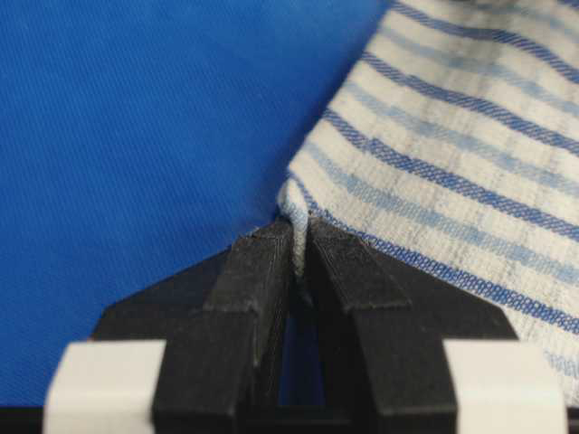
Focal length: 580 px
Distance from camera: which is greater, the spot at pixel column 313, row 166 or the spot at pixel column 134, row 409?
spot at pixel column 313, row 166
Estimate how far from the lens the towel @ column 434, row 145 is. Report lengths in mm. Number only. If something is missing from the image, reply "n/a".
173
